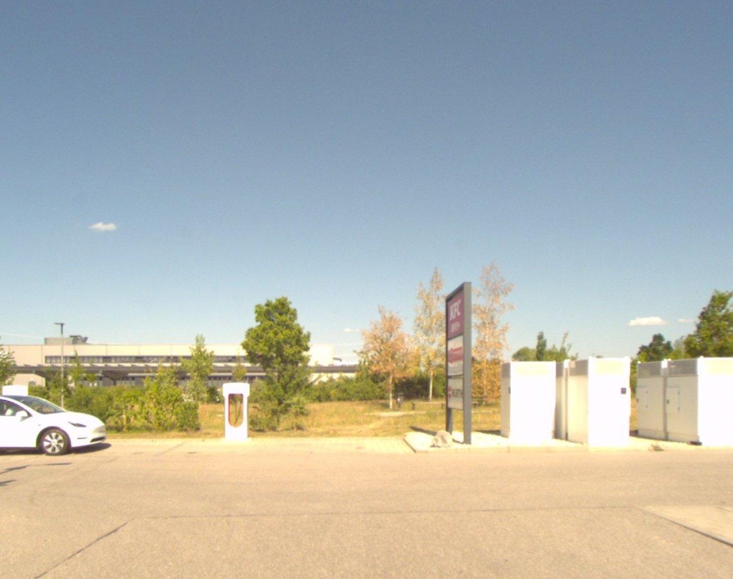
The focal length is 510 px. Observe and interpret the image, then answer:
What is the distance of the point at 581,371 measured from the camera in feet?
45.6

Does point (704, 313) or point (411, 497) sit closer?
point (411, 497)

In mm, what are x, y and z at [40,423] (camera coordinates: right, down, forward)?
(-8535, 3399, 12278)

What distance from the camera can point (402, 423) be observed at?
20.7 metres

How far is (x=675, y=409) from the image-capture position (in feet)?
46.8

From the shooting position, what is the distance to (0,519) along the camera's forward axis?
597 centimetres

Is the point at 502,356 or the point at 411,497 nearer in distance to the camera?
the point at 411,497

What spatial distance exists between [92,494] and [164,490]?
45.0 inches

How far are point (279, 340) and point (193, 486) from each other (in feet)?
40.9

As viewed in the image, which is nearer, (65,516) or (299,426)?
(65,516)

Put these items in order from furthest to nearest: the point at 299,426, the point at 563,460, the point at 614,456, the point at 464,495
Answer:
the point at 299,426 > the point at 614,456 > the point at 563,460 > the point at 464,495

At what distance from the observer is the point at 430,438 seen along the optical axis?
51.2ft

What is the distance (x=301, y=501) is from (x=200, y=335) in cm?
3377

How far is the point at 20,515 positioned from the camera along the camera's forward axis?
20.4ft

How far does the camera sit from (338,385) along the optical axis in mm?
39539

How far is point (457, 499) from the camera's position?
281 inches

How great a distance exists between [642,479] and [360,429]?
1147cm

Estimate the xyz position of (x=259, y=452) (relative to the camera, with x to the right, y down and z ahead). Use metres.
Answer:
(-3.04, 4.52, 13.65)

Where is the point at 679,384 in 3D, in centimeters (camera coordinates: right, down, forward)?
(841, 261, 1432)

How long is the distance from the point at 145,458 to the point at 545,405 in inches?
445

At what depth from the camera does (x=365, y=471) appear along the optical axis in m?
10.1

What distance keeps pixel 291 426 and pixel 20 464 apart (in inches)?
365

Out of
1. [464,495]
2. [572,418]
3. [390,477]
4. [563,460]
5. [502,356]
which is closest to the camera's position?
[464,495]
